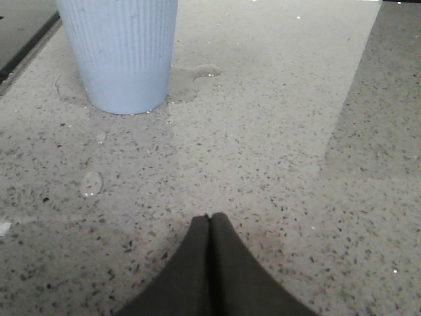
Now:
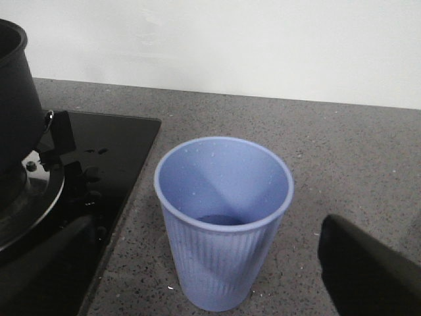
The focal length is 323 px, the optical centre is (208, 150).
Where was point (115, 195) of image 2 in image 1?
[13, 48]
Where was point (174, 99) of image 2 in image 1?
out of view
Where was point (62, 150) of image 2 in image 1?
out of view
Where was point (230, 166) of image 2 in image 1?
out of view
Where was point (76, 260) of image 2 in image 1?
on the gripper
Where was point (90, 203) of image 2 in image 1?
out of view
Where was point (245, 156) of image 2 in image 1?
out of view
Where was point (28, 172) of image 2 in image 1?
out of view
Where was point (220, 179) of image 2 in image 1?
out of view
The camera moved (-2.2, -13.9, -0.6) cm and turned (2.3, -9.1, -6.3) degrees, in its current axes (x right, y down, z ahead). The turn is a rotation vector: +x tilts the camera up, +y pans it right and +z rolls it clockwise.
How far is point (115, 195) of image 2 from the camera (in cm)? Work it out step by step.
Match in image 1: (13, 48)
Lens distortion: small
Without the rotation = (13, 48) rotated by (-2.3, 9.1, 6.3) degrees = (89, 53)
Shift in y = 53 - 195 = -142 px
Pixels from centre = 53 - 150 = -97 px
Depth = (focal length * move down - pixels from centre * move ahead) / shift = (323 * (-13.9) - (-97) * (-0.6)) / (-142) = (-4489.7 - 58.2) / (-142) = -4547.9 / (-142) = 32.0 cm
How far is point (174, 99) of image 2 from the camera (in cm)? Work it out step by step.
Match in image 1: out of view, so can't triangulate
Depth by eye ≈ 48.3 cm
